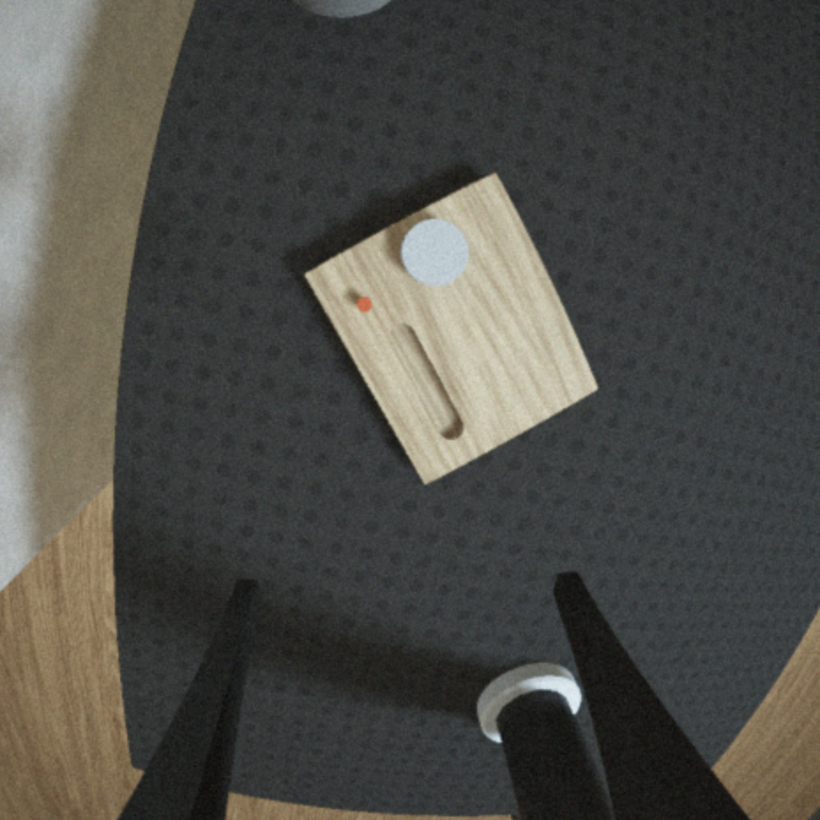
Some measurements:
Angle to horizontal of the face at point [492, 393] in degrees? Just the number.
0
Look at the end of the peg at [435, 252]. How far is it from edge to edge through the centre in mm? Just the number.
36
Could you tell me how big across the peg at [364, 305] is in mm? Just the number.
8
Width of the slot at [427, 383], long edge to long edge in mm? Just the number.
15
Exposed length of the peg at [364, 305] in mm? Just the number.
10
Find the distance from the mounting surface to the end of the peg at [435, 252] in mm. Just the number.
13
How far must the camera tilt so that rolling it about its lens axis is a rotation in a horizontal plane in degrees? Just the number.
16
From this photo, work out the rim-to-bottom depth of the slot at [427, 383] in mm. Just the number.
8
